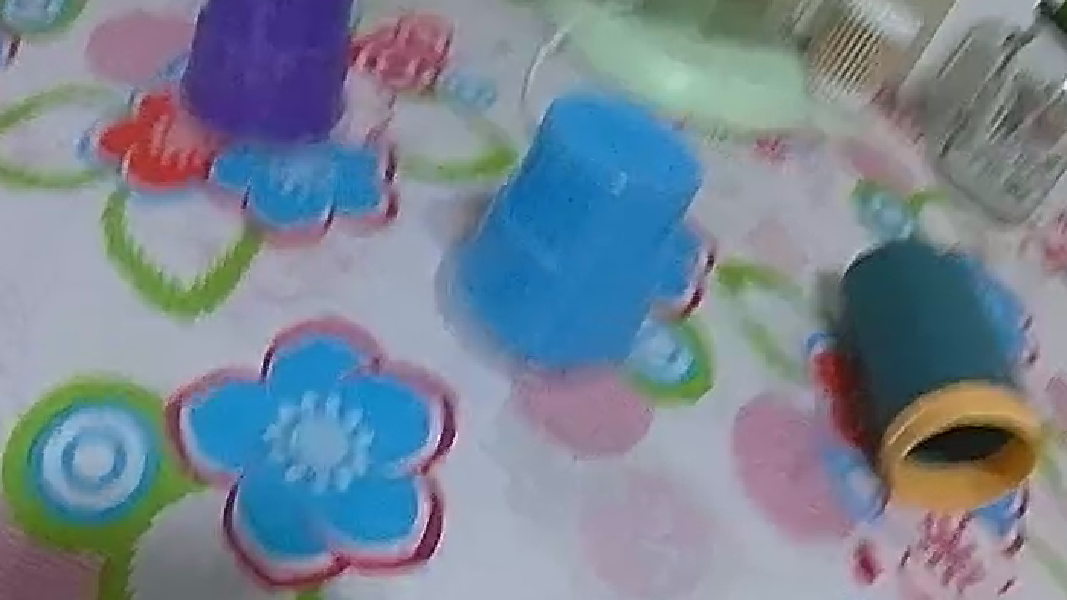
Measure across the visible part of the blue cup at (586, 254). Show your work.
Actual size ≈ 9.3 cm
Edges: (516, 364), (669, 124)
Size in the image = √((669 - 516)² + (364 - 124)²) = 285 px
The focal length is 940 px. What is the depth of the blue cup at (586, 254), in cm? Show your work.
Depth = focal length × actual size / size in the image = 940 × 9.3 / 285 = 30.7 cm
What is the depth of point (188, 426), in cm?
26.8
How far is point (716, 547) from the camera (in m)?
0.295
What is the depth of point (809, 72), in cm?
55.4
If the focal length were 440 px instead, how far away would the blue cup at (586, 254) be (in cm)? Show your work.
Depth = focal length × actual size / size in the image = 440 × 9.3 / 285 = 14.4 cm
